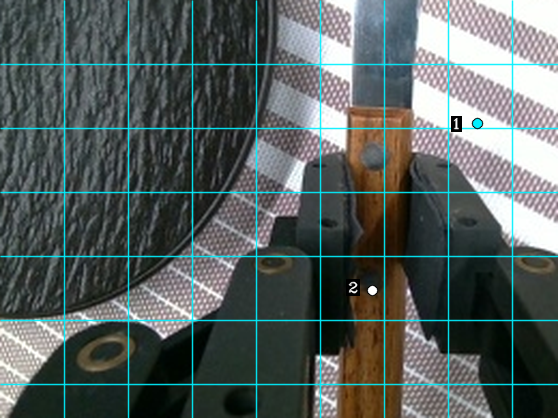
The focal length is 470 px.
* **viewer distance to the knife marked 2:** 3.7 inches
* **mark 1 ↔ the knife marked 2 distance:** 3.6 inches
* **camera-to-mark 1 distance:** 6.1 inches
